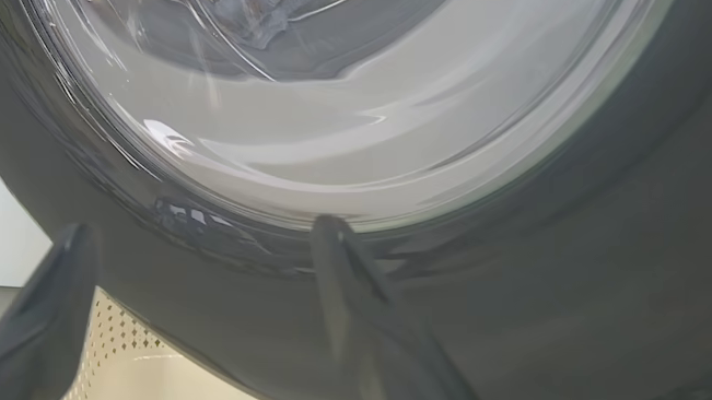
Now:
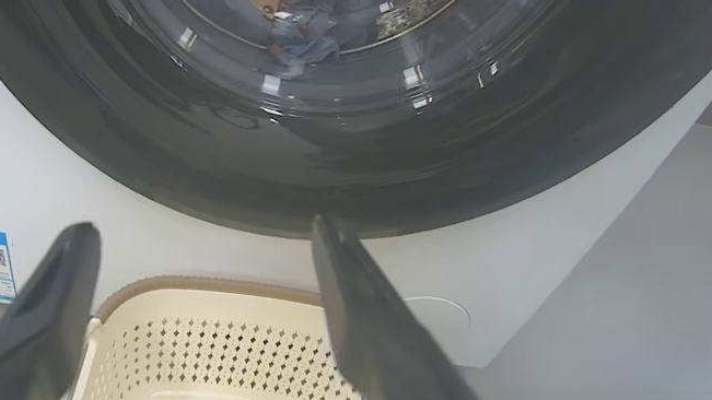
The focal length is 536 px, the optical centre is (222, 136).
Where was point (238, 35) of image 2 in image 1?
[190, 7]
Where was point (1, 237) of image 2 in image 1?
out of view
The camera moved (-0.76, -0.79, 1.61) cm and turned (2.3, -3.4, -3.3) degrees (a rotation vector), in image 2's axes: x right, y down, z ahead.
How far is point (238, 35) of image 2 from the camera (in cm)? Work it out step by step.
Match in image 1: (190, 7)
Lens distortion: small
Corrected for the turn = (190, 7) rotated by (-2.3, 3.4, 3.3) degrees = (229, 29)
Parallax in x = 229 − 238 = -9 px, too small to triangulate
Estimated depth ≈ 41.4 cm
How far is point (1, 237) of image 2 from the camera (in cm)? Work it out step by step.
Match in image 1: out of view, so can't triangulate
Estimated depth ≈ 47.8 cm
